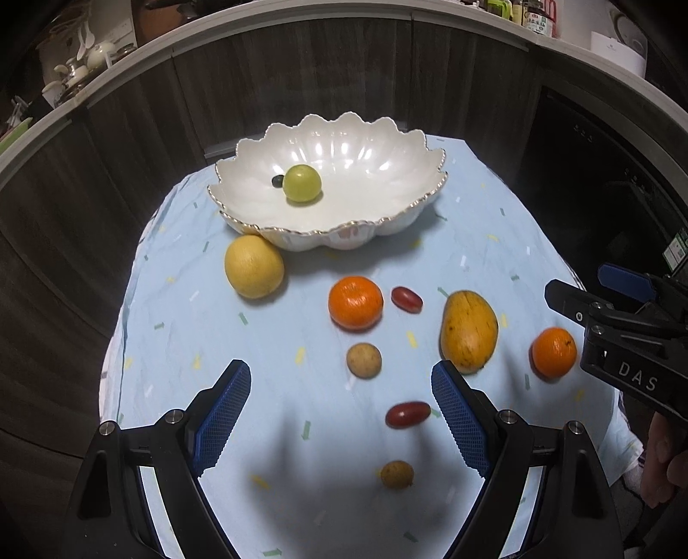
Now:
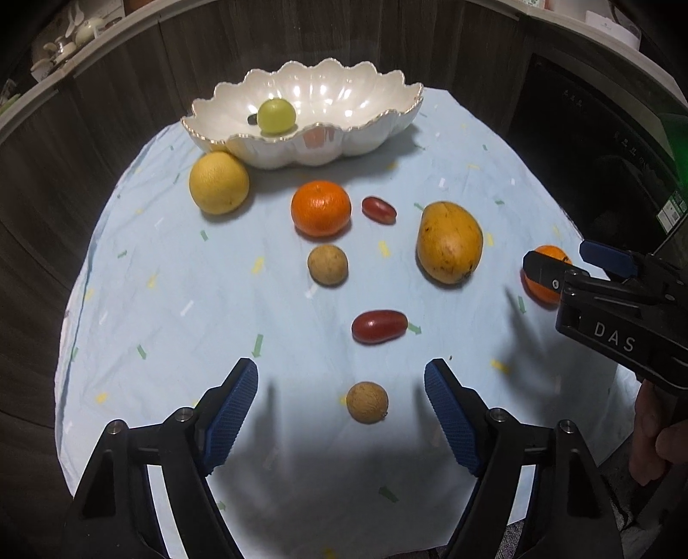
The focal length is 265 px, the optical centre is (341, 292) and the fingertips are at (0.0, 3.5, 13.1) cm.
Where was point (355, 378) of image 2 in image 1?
[388, 457]
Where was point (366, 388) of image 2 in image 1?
[397, 465]
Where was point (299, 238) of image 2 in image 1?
[335, 329]
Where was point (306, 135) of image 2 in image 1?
[341, 231]
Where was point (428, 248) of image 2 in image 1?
[450, 346]
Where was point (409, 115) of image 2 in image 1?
[435, 194]
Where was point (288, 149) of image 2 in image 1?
[321, 239]
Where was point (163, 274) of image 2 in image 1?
[207, 356]
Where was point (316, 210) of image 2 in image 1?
[353, 310]
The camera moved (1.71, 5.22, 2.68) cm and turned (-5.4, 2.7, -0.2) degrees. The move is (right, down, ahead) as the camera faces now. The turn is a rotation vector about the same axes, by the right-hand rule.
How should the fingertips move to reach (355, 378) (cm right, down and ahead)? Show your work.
In image 1: (388, 457)
Lens distortion: too large to triangulate
Depth by eye: about 14.8 cm
Right of the camera = (x - centre x) * depth / focal length = (355 - 341) * 14.8 / 265 = 0.8 cm
Down from the camera = (y - centre y) * depth / focal length = (378 - 292) * 14.8 / 265 = 4.8 cm
Offset = (right, down, depth) - fingertips = (0.8, 4.8, 14.8) - (0.0, 3.5, 13.1) = (0.8, 1.3, 1.7) cm
Would closing now pinch that exact spot? no
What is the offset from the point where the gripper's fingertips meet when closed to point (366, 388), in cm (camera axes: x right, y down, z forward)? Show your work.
In image 1: (397, 465)
Lens distortion: too large to triangulate
Depth by eye: about 13.0 cm
Right of the camera: about 1.3 cm
Down from the camera: about 4.9 cm
Offset = (right, down, depth) - fingertips = (1.3, 4.9, 13.0) - (0.0, 3.5, 13.1) = (1.3, 1.4, -0.1) cm
Would closing now pinch that exact spot? maybe
